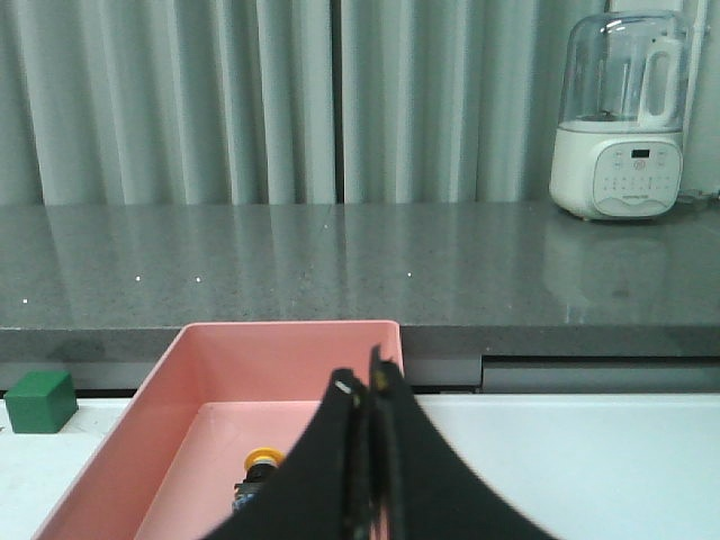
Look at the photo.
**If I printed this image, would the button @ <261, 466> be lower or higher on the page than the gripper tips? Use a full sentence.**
In the image, the button @ <261, 466> appears lower than the gripper tips.

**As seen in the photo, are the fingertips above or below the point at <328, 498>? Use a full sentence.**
The fingertips appear above the point at <328, 498> in the photo.

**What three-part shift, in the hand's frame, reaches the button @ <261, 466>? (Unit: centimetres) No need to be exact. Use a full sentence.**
I can touch the button @ <261, 466> with my fingertips by moving 9 cm to the left, 27 cm down and 30 cm forward.

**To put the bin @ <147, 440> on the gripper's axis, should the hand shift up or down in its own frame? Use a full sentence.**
In the gripper's frame, pointing straight at the bin @ <147, 440> requires the gripper to move down.

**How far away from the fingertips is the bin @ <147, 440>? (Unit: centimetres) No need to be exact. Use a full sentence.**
The gap from the gripper tips to the bin @ <147, 440> is around 45 cm.

